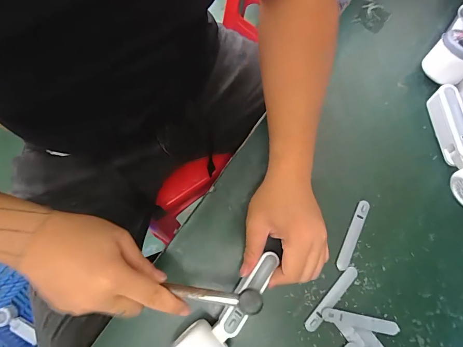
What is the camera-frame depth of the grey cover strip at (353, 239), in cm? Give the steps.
Opposite edges: (365, 200), (339, 270)
Actual size parallel to the image plane: about 9.9 cm
Apparent size = sqrt((365 - 339)^2 + (270 - 200)^2) = 75 px
Focal length: about 310 px
Depth = focal length * actual size / apparent size = 310 * 9.9 / 75 = 40.9 cm
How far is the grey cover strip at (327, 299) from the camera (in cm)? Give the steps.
Opposite edges: (355, 268), (306, 330)
Actual size parallel to the image plane: about 9.9 cm
Apparent size = sqrt((355 - 306)^2 + (330 - 268)^2) = 79 px
Depth = focal length * actual size / apparent size = 310 * 9.9 / 79 = 38.8 cm
